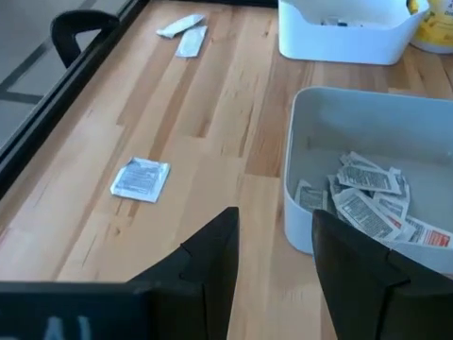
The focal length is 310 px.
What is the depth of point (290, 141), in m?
0.249
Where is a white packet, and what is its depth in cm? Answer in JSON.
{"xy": [137, 184], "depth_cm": 31.8}
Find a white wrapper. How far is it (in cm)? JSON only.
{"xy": [190, 46], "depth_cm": 47.4}
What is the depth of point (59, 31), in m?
0.451
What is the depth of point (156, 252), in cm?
27.5
